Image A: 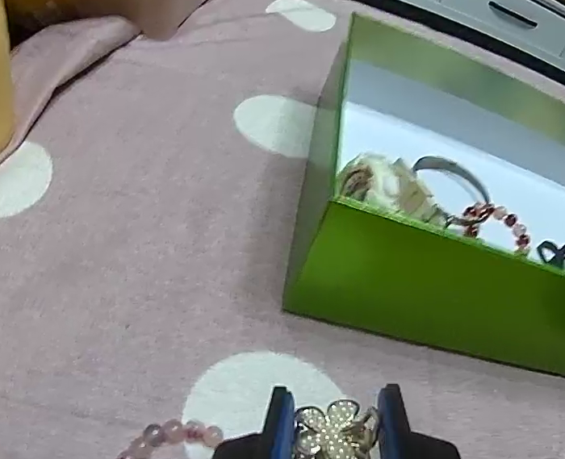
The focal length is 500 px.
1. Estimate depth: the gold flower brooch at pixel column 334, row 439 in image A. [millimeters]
Around 116 mm.
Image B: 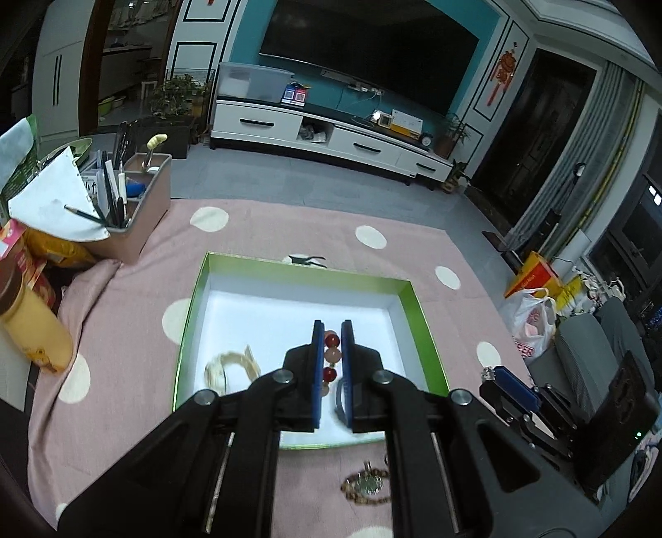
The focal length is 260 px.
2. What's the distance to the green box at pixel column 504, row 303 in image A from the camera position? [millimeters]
Close to 200 mm.
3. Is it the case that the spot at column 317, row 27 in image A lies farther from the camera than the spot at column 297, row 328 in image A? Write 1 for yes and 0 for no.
1
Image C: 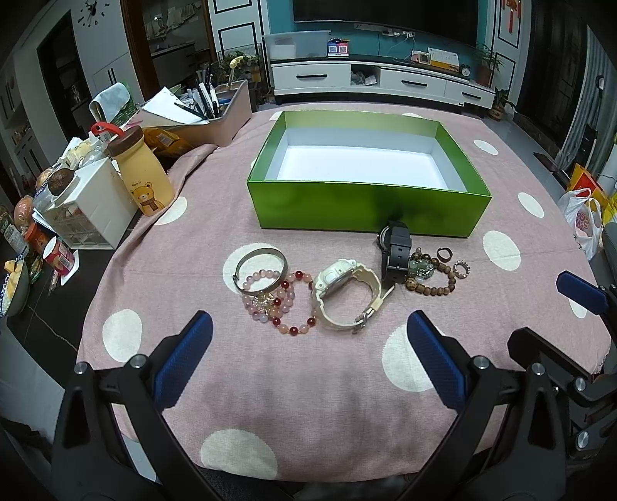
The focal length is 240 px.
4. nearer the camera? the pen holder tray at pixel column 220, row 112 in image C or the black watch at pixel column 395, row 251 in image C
That would be the black watch.
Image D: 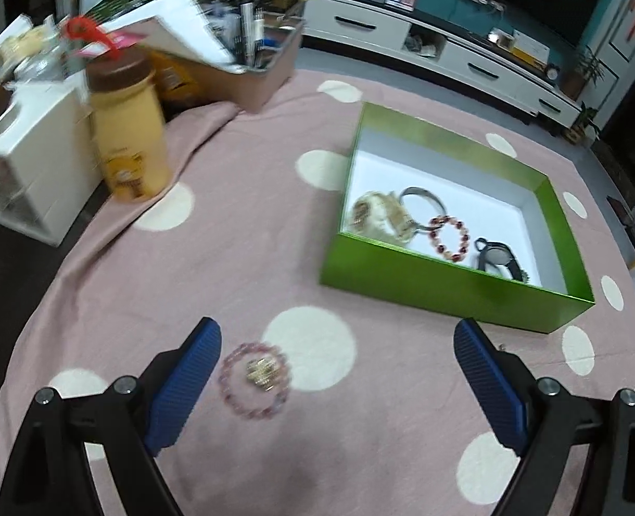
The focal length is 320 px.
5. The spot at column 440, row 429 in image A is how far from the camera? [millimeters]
That's 202 mm.
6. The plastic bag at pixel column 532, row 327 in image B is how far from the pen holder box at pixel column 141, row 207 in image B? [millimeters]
roughly 1410 mm
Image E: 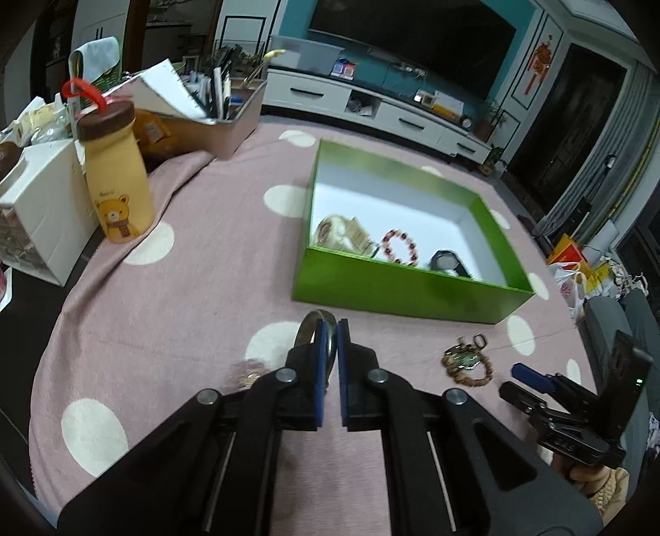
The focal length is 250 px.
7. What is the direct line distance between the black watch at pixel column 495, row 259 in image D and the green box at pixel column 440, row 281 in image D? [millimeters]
That's roughly 129 mm.
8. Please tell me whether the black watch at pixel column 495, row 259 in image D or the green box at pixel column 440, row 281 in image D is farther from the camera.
My answer is the black watch.
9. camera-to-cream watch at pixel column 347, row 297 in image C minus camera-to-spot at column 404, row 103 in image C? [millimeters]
Estimated -1417 mm.
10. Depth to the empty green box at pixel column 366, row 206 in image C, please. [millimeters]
The camera is 243 mm from the empty green box at pixel column 366, row 206 in image C.
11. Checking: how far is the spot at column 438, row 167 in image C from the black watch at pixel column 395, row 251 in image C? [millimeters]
Roughly 251 mm.
